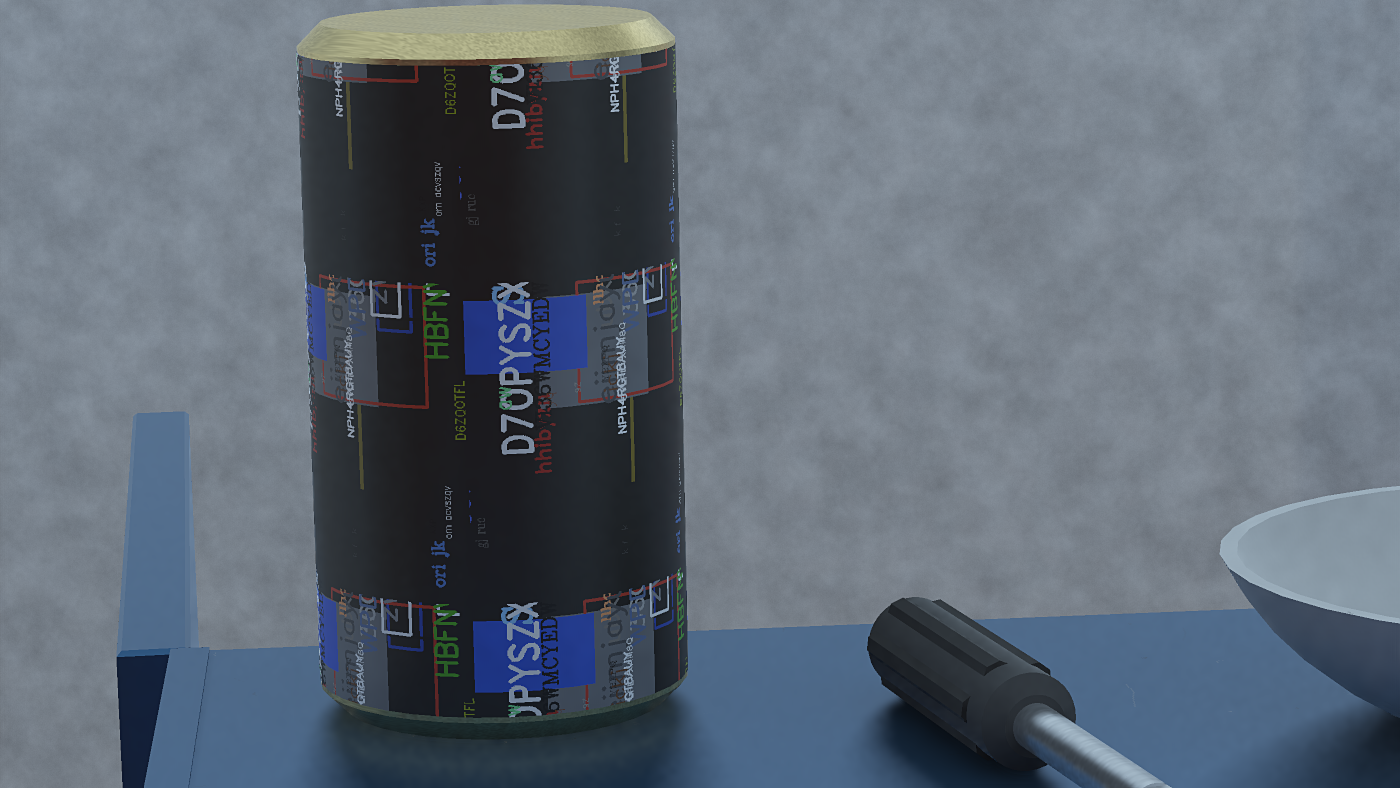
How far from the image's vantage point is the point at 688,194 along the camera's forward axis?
13.987 feet

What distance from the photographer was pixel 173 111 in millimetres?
4355

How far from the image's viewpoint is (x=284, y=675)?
2.341 ft

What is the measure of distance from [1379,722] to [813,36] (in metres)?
3.57

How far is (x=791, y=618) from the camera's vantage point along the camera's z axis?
4330mm

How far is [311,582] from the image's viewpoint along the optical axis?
4.43 m

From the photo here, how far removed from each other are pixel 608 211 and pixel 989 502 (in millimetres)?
3628

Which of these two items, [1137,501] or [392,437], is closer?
[392,437]

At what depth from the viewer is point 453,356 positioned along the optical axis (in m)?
0.65

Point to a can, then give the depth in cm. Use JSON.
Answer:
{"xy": [495, 366], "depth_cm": 65.1}

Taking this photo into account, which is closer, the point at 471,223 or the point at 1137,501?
the point at 471,223

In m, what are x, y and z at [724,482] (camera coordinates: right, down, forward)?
(0.027, 0.099, 4.315)

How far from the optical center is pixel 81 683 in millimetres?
4502

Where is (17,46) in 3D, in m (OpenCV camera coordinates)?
(-0.773, -0.394, 4.375)

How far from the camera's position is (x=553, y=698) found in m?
0.66

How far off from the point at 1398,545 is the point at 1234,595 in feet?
11.65

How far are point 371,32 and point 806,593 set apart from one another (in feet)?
12.09
